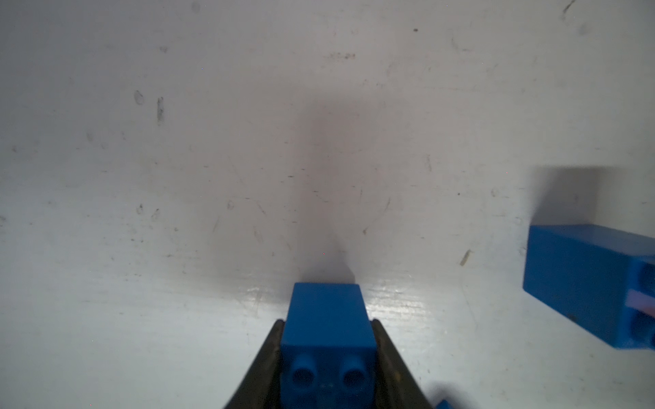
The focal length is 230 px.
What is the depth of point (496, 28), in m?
0.097
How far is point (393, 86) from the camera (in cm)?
10.1
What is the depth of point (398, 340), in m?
0.119
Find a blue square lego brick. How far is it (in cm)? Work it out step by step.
Position in the image: (328, 347)
Opposite edges: (280, 345), (376, 346)
Span in pixels = sqrt((376 - 280)**2 + (346 - 345)**2) = 96 px
True span ~ 3.0 cm
Depth = focal length * true span / span in pixels = 230 * 3.0 / 96 = 7.2 cm
